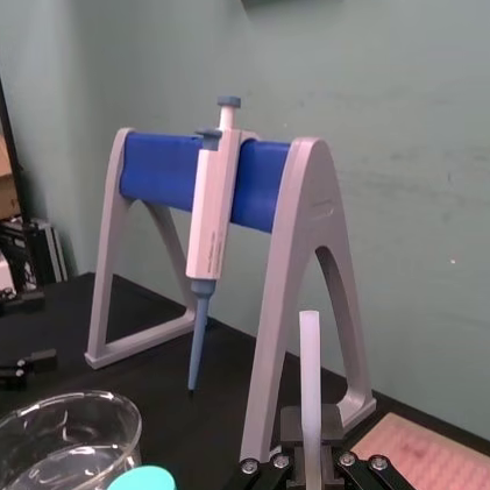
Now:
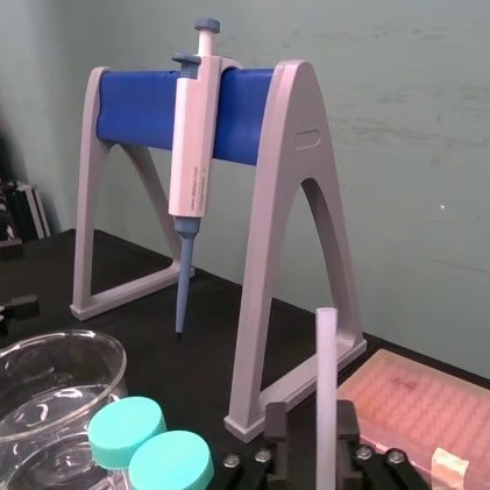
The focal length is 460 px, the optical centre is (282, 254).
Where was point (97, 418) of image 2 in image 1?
[112, 488]
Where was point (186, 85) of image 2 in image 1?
[207, 157]
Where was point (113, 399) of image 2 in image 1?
[128, 465]
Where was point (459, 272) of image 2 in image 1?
[470, 327]
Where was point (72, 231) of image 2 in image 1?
[90, 276]
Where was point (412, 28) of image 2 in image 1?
[423, 92]
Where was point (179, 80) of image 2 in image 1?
[201, 152]
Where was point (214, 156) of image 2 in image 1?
[231, 221]
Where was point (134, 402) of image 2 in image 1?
[148, 472]
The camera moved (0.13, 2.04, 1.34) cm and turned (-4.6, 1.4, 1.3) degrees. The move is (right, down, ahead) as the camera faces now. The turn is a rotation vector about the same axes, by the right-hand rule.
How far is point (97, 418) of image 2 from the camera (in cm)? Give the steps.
Match in image 1: (112, 488)
Lens distortion: small
Corrected for the turn = (112, 488) rotated by (4.6, -1.4, -1.3) degrees = (110, 449)
Parallax in y = 449 - 418 = 31 px
Pixels from centre = 449 - 254 = 195 px
Depth = (focal length × move down - pixels from centre × move ahead) / parallax = (460 × 2.04 - 195 × 1.34) / 31 = (938.4 - 261.3) / 31 = 677.1 / 31 = 21.8 cm
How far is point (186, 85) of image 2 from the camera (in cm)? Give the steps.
Match in image 1: (207, 157)
Lens distortion: small
Corrected for the turn = (207, 157) rotated by (4.6, -1.4, -1.3) degrees = (191, 119)
Parallax in y = 119 - 85 = 34 px
Pixels from centre = 119 - 254 = -135 px
Depth = (focal length × move down - pixels from centre × move ahead) / parallax = (460 × 2.04 - (-135) × 1.34) / 34 = (938.4 - (-180.9)) / 34 = 1119.3 / 34 = 32.9 cm
